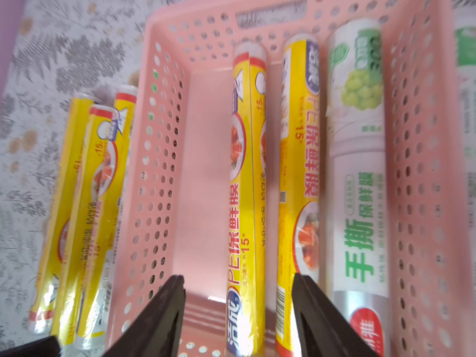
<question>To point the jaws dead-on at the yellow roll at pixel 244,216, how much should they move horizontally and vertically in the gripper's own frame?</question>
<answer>0.3 inches right, 1.4 inches down</answer>
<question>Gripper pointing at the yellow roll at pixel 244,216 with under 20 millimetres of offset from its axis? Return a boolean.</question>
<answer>false</answer>
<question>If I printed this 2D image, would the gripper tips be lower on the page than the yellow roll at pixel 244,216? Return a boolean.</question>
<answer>true</answer>
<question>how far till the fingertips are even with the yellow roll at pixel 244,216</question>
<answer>~3.9 inches</answer>
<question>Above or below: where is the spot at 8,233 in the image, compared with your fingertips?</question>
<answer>above</answer>
